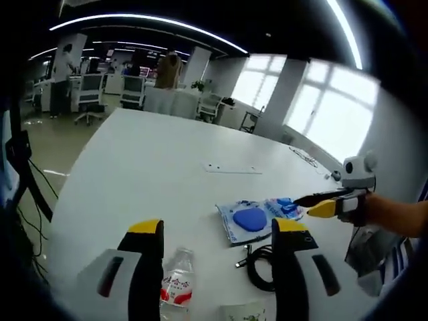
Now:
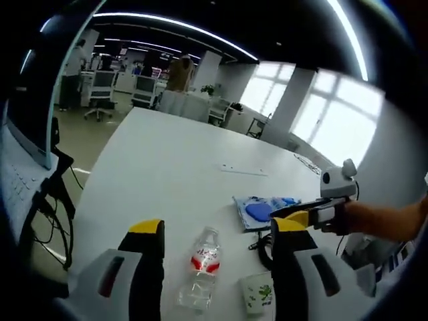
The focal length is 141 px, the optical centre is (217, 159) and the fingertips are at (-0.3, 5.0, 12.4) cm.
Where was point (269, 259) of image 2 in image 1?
[259, 277]
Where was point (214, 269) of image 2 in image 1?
[184, 300]
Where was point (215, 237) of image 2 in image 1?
[190, 258]
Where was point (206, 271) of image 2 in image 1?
[174, 302]
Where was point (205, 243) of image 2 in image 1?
[176, 268]
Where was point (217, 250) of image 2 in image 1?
[188, 277]
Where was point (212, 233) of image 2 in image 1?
[186, 255]
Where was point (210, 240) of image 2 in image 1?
[183, 263]
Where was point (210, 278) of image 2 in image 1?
[180, 309]
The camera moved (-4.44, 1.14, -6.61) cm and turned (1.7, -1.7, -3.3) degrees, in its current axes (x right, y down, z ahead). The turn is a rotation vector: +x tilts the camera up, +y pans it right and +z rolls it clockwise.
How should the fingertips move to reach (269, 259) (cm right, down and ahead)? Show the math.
In image 1: (259, 277)
Lens distortion: too large to triangulate
Estimated depth: about 24.7 cm
Right of the camera: about 11.8 cm
Down from the camera: about 22.9 cm
Offset = (right, down, depth) - fingertips = (11.8, 22.9, 24.7) - (-0.3, 5.0, 12.4) = (12.1, 17.9, 12.3) cm
Would the fingertips close on that exact spot? no
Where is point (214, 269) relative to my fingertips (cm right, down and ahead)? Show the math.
In image 1: (184, 300)
Lens distortion: too large to triangulate
Estimated depth: about 16.8 cm
Right of the camera: about -0.5 cm
Down from the camera: about 17.0 cm
Offset = (right, down, depth) - fingertips = (-0.5, 17.0, 16.8) - (-0.3, 5.0, 12.4) = (-0.2, 12.0, 4.4) cm
Would the fingertips close on that exact spot? no
